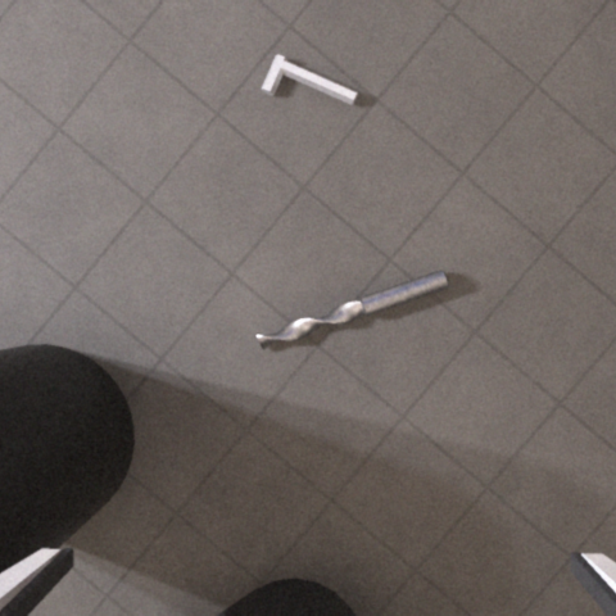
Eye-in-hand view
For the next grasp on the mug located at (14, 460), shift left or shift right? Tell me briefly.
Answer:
left
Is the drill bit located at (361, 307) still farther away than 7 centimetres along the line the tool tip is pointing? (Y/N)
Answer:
Y
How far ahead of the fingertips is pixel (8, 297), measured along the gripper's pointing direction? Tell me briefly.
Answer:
14.4 centimetres from the fingertips.
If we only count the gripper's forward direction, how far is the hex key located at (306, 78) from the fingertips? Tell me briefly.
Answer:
About 13.9 centimetres along the axis.
